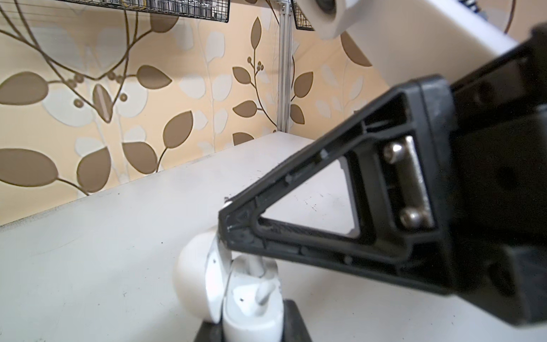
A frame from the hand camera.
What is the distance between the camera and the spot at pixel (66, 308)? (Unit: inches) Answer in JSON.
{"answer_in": 10.4}
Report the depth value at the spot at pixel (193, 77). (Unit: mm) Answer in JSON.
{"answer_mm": 641}
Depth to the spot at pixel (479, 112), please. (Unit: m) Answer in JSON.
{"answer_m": 0.077}
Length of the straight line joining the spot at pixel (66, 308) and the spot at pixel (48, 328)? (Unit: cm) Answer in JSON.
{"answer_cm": 2.4}
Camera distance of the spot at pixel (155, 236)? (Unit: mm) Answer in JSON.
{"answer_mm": 381}
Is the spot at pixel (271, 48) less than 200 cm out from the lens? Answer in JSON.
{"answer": true}
